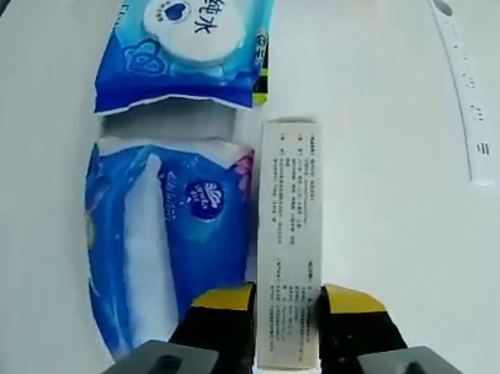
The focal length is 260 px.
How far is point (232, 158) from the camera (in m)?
0.125
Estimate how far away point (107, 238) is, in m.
0.087
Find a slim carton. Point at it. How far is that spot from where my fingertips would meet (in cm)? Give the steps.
Where the fingertips would meet: pixel (309, 269), depth ≈ 12.8 cm
Slim carton: pixel (290, 240), depth ≈ 11.1 cm
Forward = object depth − fingertip depth = 11.1 − 12.8 = -1.7 cm
Right of the fingertips ≈ -1.0 cm
Down from the fingertips ≈ -2.2 cm
Total distance = √(forward² + right² + down²) = √((-1.7)² + (-1.0)² + (-2.2)²) = 3.0 cm
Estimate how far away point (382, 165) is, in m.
0.196
